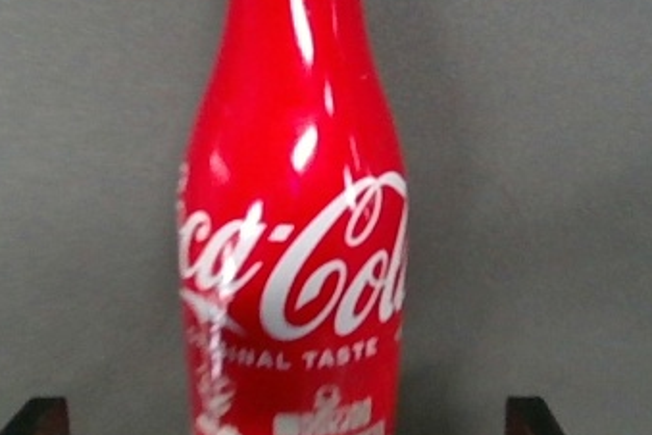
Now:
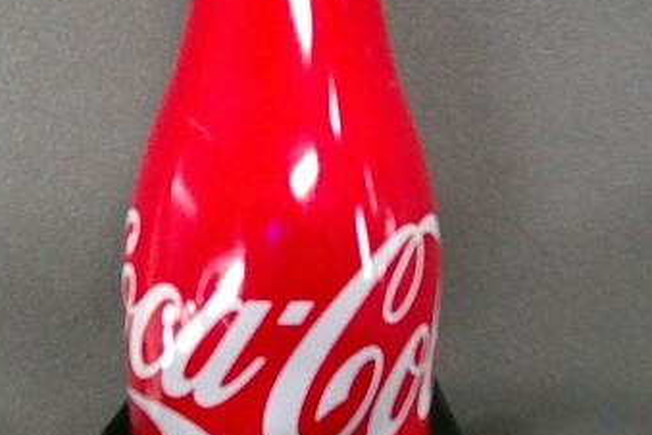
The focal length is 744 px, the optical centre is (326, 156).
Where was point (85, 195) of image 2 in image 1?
[157, 163]
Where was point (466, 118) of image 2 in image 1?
[446, 97]
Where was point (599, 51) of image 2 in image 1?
[547, 43]
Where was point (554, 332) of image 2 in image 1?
[521, 263]
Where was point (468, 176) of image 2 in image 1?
[449, 142]
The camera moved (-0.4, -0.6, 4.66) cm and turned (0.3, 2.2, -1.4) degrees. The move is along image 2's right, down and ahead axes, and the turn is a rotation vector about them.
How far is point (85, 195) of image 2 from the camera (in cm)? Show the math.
Match in image 1: (157, 163)
Lens distortion: small
Without the rotation = (157, 163) rotated by (-0.3, -2.2, 1.4) degrees = (127, 162)
Shift in x = 127 - 85 = 42 px
Pixels from centre = 127 - 326 = -199 px
Depth = (focal length · move right - pixels from centre · move ahead) / shift = (744 · (-0.4) - (-199) · 4.66) / 42 = (-297.6 - (-927.34)) / 42 = 629.74 / 42 = 15.0 cm
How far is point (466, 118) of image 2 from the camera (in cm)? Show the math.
Match in image 1: (446, 97)
Lens distortion: small
Without the rotation = (446, 97) rotated by (-0.3, -2.2, 1.4) degrees = (418, 104)
Shift in x = 418 - 466 = -48 px
Pixels from centre = 418 - 326 = 92 px
Depth = (focal length · move right - pixels from centre · move ahead) / shift = (744 · (-0.4) - 92 · 4.66) / (-48) = (-297.6 - 428.72) / (-48) = -726.32 / (-48) = 15.1 cm
